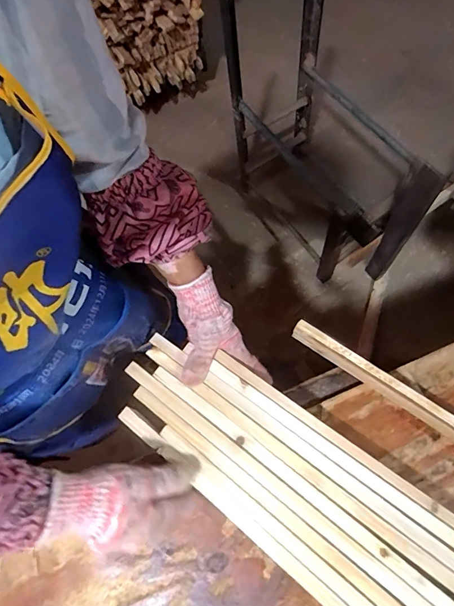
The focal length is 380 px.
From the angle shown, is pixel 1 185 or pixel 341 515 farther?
pixel 341 515

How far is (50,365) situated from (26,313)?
121 mm

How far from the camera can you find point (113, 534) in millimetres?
391

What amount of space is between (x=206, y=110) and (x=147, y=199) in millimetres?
1412

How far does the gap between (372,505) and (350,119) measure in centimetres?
142.3

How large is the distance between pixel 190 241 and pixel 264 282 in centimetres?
92.6

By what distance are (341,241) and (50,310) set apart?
3.110 feet

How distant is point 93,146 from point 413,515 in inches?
19.00

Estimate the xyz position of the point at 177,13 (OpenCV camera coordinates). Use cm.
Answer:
(-16.4, -95.8, 113.6)

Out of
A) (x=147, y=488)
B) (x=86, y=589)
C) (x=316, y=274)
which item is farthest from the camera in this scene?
(x=316, y=274)

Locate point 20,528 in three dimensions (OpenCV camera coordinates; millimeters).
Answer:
(-163, 175, 347)

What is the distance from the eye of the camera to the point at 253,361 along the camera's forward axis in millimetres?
505

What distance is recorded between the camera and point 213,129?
63.08 inches

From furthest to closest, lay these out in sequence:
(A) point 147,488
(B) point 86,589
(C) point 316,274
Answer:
(C) point 316,274
(B) point 86,589
(A) point 147,488

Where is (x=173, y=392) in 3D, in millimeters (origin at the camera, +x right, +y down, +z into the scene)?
(-62, 104, 486)

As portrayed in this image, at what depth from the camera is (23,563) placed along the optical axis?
1.557 ft

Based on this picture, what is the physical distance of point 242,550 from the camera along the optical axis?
0.46 metres

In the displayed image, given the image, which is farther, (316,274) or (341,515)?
(316,274)

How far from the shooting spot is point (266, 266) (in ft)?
4.36

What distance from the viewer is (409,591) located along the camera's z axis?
401mm

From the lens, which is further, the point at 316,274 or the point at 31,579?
the point at 316,274

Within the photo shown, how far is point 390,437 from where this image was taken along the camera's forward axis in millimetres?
483

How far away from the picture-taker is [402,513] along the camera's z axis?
16.61 inches
